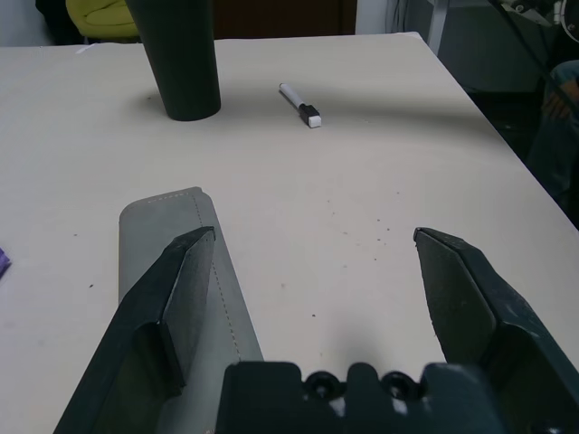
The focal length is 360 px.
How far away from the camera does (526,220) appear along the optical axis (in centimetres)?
23.2

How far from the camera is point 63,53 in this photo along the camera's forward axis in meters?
0.634

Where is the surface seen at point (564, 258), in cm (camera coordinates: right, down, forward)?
(15.9, 2.3, 20.4)

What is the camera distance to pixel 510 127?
67.27 inches

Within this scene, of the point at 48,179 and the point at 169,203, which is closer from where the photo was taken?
the point at 169,203

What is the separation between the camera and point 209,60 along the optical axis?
14.11 inches

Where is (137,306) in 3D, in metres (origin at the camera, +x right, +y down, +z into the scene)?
(-0.035, 0.020, 0.080)

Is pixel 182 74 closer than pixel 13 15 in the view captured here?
Yes

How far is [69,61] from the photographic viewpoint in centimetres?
58.8

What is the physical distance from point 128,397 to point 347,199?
0.693ft

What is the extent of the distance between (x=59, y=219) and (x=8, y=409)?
141 mm

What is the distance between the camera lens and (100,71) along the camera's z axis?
53.5 centimetres

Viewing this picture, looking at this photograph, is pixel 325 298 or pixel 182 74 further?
pixel 182 74

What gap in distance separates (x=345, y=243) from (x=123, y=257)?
0.130 m

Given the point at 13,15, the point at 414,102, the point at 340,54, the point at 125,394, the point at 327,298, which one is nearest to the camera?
the point at 125,394

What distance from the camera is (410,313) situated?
0.183 m

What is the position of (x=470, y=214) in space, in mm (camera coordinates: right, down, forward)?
(122, -2, 239)

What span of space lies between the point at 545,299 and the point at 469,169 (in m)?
0.126

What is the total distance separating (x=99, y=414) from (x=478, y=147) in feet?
1.072

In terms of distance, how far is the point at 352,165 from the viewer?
295 mm

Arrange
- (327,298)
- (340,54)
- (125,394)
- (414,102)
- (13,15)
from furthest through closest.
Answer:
(13,15), (340,54), (414,102), (327,298), (125,394)

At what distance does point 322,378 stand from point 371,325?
126 millimetres

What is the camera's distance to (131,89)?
1.538 ft
